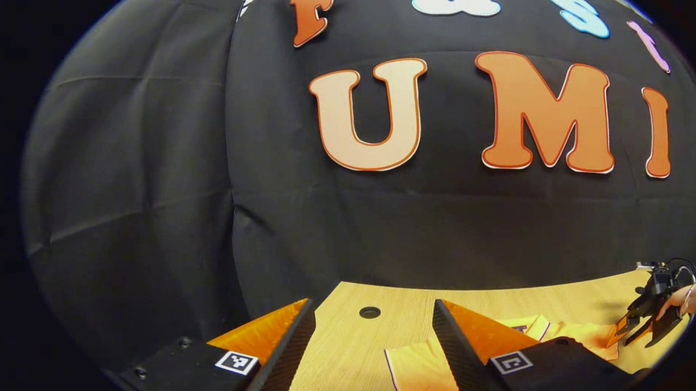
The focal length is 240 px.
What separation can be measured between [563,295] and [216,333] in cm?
105.4

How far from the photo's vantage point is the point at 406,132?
53.7cm

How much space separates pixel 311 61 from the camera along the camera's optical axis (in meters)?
0.604

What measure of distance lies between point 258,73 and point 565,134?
0.876 meters

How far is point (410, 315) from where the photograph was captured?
0.486 metres

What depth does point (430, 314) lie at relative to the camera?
0.478 m

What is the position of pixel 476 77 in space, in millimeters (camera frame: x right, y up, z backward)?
(280, 309, -420)

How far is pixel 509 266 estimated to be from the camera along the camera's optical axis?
1.638 feet

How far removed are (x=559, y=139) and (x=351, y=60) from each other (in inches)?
22.38

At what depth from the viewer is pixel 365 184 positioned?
610 mm

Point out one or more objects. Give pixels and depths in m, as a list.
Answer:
- black cloth wall (418,226): 0.579 m

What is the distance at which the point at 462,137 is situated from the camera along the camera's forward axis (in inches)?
18.81

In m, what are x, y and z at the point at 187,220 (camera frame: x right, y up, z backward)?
(-0.465, -0.075, -0.567)

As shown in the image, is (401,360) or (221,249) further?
(221,249)

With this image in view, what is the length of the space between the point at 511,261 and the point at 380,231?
371 millimetres

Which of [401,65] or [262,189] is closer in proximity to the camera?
[401,65]

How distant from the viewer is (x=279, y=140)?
66.0cm
